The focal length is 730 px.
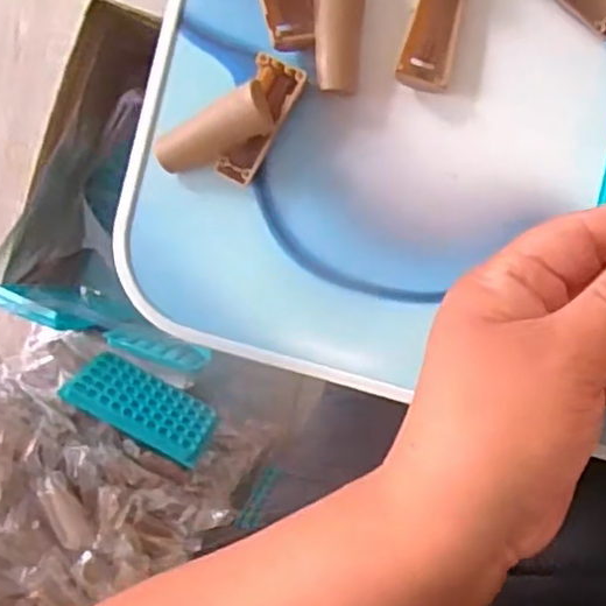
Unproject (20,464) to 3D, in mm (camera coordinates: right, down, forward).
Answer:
(-223, 129, 595)

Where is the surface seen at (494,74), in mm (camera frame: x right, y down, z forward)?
(75, -89, 281)

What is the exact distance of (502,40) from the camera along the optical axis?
0.918 feet

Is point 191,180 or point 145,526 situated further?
point 145,526

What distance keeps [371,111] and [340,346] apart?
0.310ft

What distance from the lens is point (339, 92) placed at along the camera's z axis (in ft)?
0.939

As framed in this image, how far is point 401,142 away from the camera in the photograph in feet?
0.943

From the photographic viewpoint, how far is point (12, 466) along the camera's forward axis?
0.604 metres

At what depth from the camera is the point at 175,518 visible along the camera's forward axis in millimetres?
616

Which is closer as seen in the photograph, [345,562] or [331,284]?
[345,562]

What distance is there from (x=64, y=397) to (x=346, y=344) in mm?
414

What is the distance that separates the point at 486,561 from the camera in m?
0.209

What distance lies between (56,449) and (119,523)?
0.082m

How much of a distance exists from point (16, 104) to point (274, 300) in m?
0.725

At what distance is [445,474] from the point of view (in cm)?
20.3

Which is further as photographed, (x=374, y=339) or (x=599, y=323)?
(x=374, y=339)

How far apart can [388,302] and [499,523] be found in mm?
108

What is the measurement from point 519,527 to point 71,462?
1.555 ft

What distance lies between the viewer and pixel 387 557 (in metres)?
0.204

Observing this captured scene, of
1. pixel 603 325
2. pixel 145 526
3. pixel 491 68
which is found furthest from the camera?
pixel 145 526

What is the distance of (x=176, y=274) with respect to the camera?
0.306 m

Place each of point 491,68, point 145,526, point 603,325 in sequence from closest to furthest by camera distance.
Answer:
point 603,325 → point 491,68 → point 145,526

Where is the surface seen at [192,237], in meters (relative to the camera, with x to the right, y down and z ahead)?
(-0.044, -0.027, 0.302)
